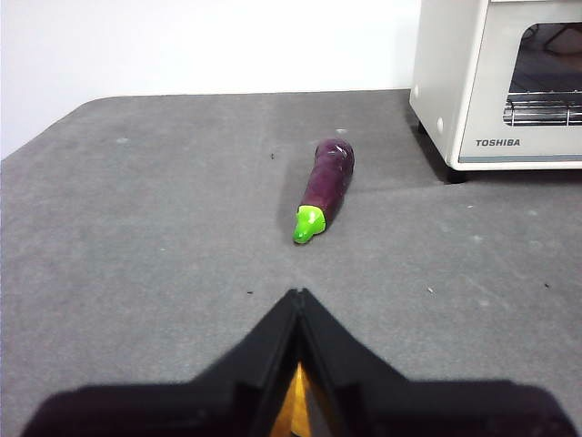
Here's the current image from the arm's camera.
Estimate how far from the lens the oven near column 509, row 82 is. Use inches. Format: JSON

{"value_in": 14.4}

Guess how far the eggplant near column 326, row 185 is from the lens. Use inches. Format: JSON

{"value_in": 15.2}

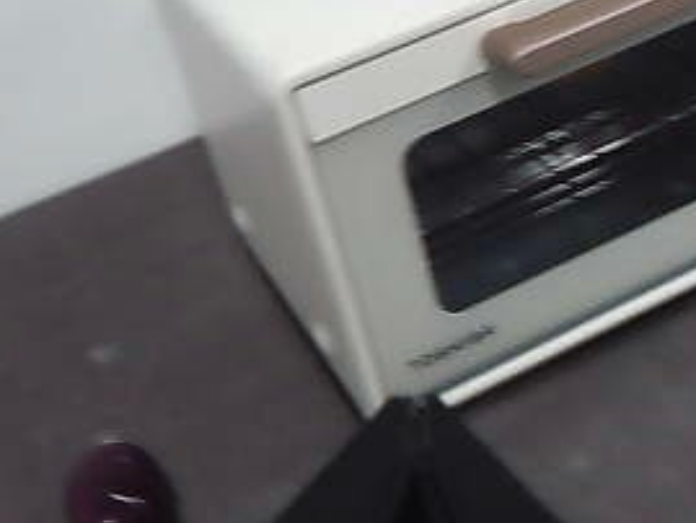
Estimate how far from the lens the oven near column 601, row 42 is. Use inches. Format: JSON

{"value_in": 16.5}

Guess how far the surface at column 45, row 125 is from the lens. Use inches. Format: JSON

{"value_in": 31.5}

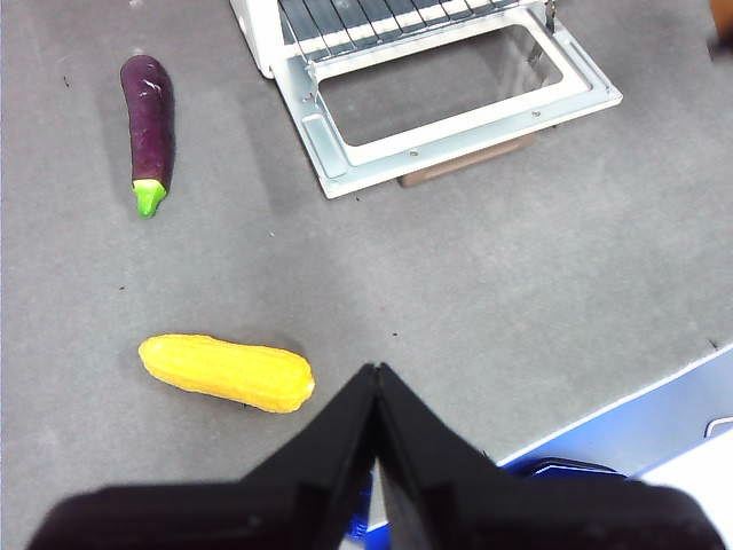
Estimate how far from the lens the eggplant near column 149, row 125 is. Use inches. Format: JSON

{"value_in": 18.8}

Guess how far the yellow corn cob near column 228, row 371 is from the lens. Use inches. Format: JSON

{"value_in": 14.9}

